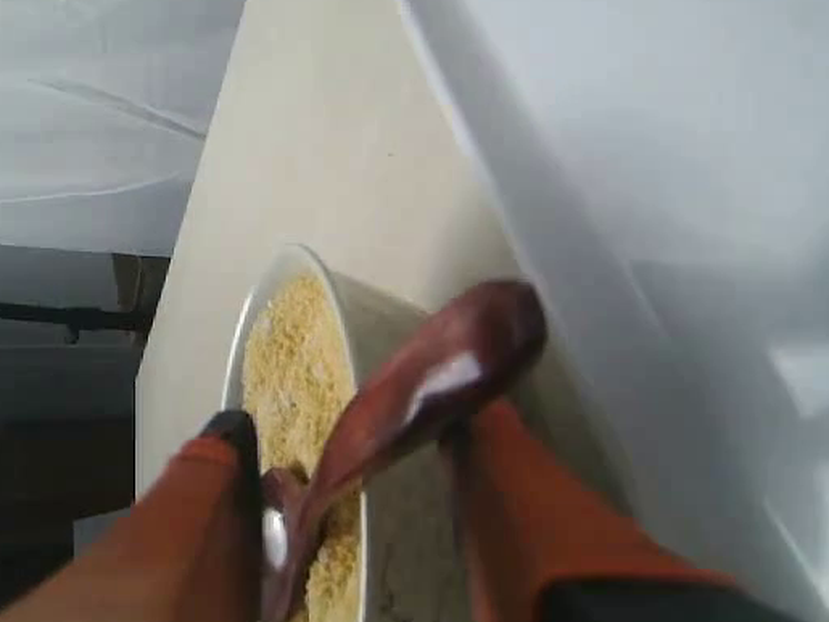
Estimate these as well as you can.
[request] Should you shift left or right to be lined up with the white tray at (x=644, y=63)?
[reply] It's right for the white tray at (x=644, y=63).
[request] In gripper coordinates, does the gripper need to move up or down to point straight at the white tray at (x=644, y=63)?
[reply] Move the gripper up.
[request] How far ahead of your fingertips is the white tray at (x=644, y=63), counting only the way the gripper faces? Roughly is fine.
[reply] Looks like 7 centimetres.
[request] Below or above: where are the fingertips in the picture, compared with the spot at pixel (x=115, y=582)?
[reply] The fingertips appear above the spot at pixel (x=115, y=582) in the picture.
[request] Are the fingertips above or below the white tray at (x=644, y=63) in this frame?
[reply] In the frame, the fingertips are below the white tray at (x=644, y=63).
